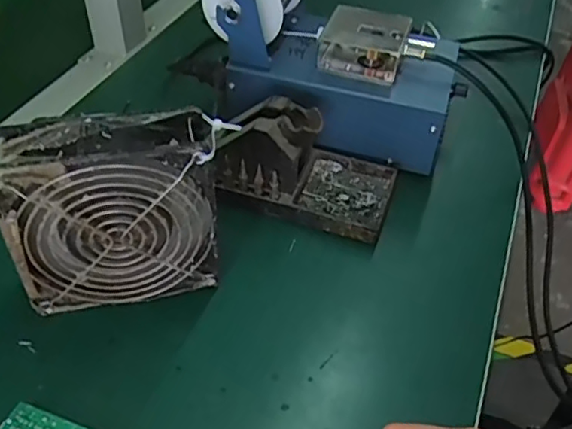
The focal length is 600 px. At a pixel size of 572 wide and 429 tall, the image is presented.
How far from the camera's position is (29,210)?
0.326m

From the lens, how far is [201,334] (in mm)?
388

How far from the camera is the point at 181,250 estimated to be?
0.378m

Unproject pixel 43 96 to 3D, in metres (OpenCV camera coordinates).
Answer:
(-0.240, -0.117, 0.598)

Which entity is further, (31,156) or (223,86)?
(223,86)

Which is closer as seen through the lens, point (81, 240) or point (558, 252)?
point (81, 240)

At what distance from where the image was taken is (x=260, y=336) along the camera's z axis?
39.2 cm

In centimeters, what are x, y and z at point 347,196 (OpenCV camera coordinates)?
(4.8, -1.4, 47.2)

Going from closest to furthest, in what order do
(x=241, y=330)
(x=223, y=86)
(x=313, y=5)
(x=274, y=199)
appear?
(x=241, y=330), (x=274, y=199), (x=223, y=86), (x=313, y=5)

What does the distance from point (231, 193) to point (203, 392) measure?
160 mm

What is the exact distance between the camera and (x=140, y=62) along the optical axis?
23.74 inches

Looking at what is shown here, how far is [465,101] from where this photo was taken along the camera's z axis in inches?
20.96

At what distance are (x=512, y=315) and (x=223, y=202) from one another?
1.030 m

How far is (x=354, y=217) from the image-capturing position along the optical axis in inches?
18.21

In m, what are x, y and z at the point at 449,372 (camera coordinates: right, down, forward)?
(0.104, 0.100, 0.380)

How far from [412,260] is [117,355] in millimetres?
222

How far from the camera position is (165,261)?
14.97 inches

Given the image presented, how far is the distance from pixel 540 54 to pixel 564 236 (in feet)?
3.154

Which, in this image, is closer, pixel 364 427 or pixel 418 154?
pixel 364 427

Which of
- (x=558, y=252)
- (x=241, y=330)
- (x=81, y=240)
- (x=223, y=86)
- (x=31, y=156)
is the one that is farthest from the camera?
(x=558, y=252)

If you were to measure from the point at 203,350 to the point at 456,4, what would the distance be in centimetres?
66.2

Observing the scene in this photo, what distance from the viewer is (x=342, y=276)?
0.432 metres

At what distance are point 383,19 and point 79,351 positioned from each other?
34.9cm
